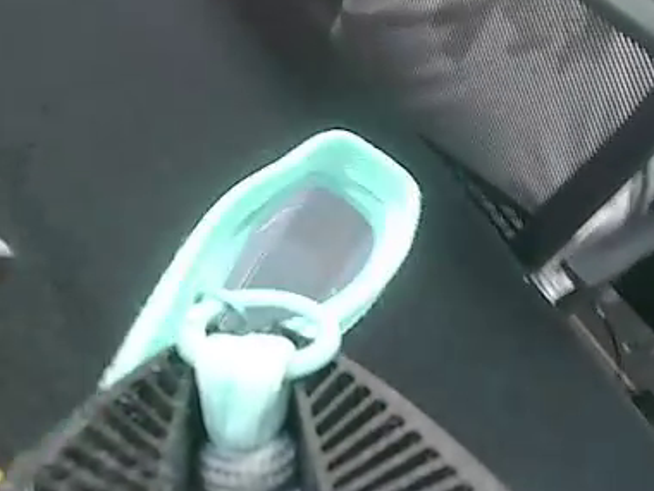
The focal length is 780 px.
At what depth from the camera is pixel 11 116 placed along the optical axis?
439 millimetres

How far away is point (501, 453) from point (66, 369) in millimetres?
238

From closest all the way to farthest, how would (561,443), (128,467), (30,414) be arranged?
(128,467)
(30,414)
(561,443)

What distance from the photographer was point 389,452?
98 millimetres

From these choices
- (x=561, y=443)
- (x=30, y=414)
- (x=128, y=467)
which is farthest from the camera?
(x=561, y=443)

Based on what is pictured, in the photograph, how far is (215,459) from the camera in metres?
0.112

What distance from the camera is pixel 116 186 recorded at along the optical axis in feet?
1.443

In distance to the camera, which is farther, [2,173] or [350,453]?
[2,173]

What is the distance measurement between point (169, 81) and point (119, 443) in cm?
43.9

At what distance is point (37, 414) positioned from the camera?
0.350 m

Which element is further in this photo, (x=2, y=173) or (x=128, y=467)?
(x=2, y=173)

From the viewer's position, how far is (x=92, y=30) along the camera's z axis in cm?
50.6

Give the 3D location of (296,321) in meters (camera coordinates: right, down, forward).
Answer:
(-0.005, 0.012, 0.127)

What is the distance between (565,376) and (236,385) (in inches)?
16.68

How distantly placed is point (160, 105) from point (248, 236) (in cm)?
36.7

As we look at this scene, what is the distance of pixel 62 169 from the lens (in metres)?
0.432

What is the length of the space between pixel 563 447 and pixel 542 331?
0.261 feet

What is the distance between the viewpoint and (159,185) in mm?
454

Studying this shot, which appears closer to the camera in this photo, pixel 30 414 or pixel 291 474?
pixel 291 474

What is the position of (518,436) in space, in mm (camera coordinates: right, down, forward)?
(109, 108, 454)

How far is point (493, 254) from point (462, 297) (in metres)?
0.053

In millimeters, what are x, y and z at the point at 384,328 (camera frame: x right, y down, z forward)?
(34, 48, 459)

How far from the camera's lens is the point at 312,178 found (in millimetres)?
153
